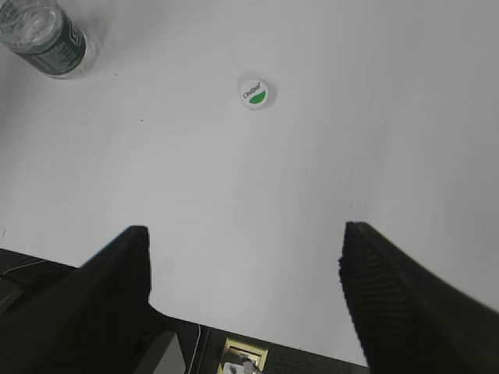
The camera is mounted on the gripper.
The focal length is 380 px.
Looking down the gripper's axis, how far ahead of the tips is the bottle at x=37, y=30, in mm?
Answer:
About 248 millimetres along the axis.
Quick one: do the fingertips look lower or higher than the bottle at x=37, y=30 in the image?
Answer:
In the image, the fingertips appear lower than the bottle at x=37, y=30.
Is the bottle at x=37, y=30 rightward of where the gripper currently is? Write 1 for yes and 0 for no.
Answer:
0
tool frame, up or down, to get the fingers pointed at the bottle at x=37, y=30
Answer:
Move up.
